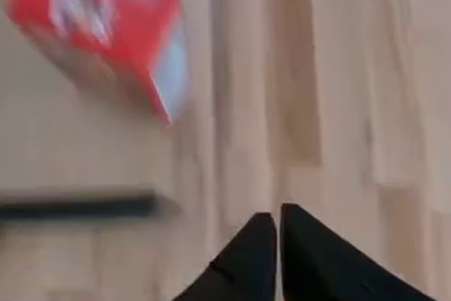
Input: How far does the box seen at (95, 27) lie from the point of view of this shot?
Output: 0.21 meters.
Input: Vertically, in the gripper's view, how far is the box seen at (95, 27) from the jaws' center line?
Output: Up 0.03 meters.
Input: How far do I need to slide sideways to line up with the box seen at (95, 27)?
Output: Left 0.08 meters.
